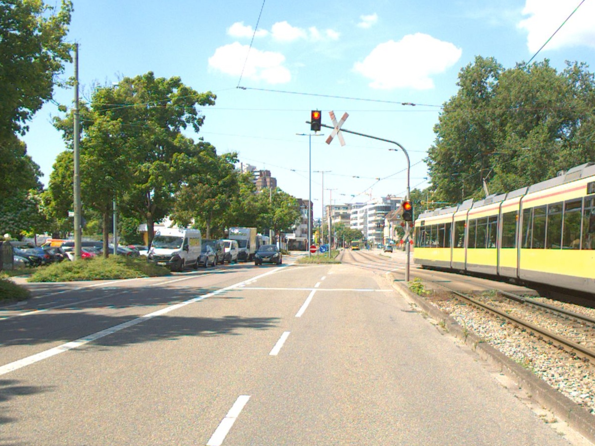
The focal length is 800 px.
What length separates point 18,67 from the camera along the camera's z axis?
72.3 ft

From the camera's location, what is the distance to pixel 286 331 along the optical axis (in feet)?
46.9

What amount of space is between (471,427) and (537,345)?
20.3 feet

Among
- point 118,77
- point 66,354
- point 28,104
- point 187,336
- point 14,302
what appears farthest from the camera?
point 118,77

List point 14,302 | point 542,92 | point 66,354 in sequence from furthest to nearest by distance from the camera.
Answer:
1. point 542,92
2. point 14,302
3. point 66,354

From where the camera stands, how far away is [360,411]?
7300 mm

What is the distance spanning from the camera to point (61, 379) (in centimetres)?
931

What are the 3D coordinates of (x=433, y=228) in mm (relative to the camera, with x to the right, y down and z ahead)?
(7713, 285, 44771)

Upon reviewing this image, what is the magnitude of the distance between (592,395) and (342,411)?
2843 mm

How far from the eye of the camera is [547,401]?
7.77 m

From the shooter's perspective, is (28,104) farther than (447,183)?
No

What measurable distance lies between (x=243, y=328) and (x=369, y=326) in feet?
8.08

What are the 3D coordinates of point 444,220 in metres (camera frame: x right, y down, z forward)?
(7.85, -0.15, 42.07)

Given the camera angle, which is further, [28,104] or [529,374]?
[28,104]

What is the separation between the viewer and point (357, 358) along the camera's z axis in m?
10.9

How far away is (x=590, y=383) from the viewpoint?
8967mm

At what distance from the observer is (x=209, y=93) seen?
54.2m

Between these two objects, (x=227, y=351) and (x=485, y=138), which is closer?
(x=227, y=351)

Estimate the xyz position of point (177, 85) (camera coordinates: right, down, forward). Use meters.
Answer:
(-7.61, -8.35, 51.84)

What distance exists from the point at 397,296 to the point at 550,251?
488cm

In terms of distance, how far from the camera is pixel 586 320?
15624 mm

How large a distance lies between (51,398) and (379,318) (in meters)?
10.1

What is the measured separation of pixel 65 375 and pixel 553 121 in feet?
213
